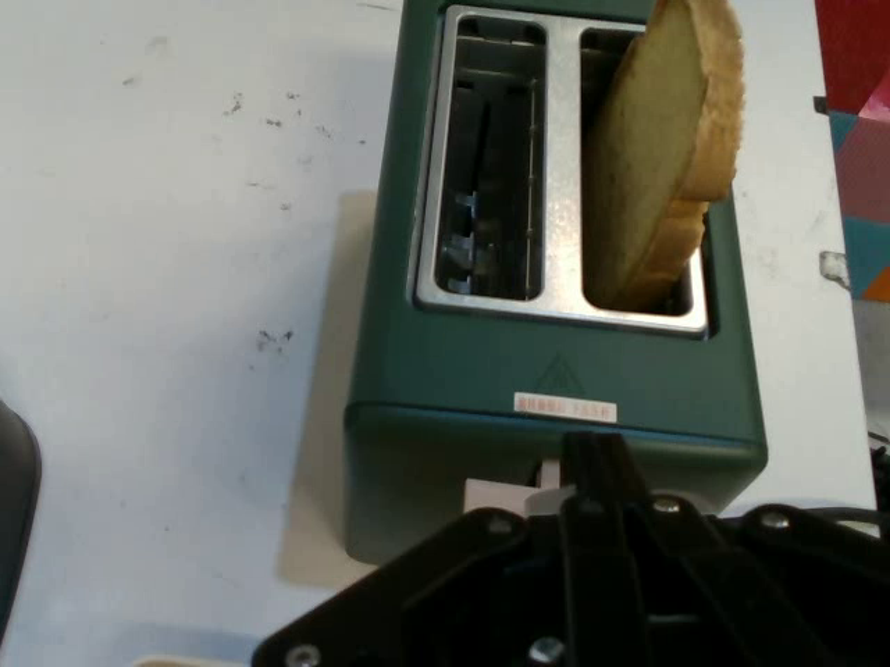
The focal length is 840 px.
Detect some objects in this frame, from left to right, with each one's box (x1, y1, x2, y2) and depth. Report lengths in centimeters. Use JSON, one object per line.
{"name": "black plastic object", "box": [0, 402, 40, 642], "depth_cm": 39.2}
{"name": "green toaster", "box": [345, 0, 766, 563], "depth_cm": 25.8}
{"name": "bread slice", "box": [583, 0, 744, 311], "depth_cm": 27.7}

